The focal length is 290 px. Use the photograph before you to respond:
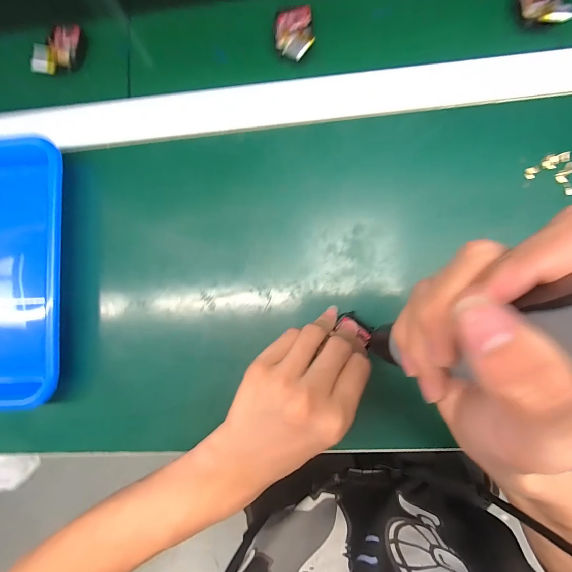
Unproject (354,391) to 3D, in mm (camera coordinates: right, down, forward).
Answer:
(44, 67, 188)

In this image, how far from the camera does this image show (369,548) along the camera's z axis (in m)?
0.212

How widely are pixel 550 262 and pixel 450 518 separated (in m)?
0.295

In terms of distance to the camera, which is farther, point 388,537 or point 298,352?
point 388,537

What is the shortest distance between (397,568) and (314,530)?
71mm

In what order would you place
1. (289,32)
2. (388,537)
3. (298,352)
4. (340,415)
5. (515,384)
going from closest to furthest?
(515,384) → (340,415) → (298,352) → (388,537) → (289,32)

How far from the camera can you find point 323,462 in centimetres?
39.1

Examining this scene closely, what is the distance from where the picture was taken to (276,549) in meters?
0.239

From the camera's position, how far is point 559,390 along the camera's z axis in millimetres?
75

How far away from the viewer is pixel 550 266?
9.1 cm

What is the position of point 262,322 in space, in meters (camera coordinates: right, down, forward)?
(-0.021, 0.033, 0.267)

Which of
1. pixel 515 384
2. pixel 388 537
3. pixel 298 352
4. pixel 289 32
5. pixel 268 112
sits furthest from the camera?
pixel 268 112

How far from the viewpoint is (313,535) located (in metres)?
0.245

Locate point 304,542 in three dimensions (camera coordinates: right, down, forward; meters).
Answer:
(0.015, 0.210, 0.241)

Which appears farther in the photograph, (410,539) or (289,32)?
(289,32)

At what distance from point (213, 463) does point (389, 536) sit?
0.491 ft

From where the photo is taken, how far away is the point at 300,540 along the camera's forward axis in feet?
0.798

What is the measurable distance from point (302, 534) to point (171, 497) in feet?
0.381

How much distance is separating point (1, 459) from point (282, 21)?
52.28 inches

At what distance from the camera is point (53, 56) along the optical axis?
0.299 metres

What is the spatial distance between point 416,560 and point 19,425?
13.74 inches

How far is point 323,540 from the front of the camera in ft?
0.786

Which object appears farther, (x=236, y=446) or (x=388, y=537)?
(x=388, y=537)
